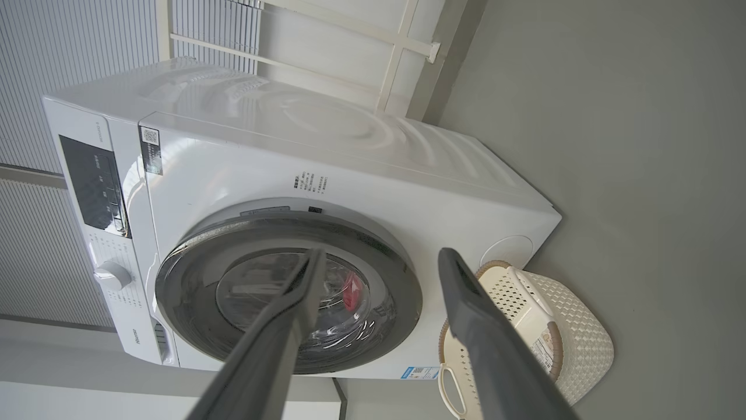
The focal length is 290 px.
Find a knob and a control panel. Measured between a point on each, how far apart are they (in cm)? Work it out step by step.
Knob: pixel (110, 275), depth ~ 49.2 cm
Control panel: pixel (92, 180), depth ~ 40.8 cm
Offset in the image plane ~ 16.1 cm
Depth offset = 49.2 - 40.8 = 8.4 cm
Straight-line distance = sqrt(offset in the image plane**2 + depth offset**2) = sqrt(16.1**2 + 8.4**2) = 18.2 cm
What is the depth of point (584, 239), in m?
0.51
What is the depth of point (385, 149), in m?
0.56
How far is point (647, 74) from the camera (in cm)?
43.9
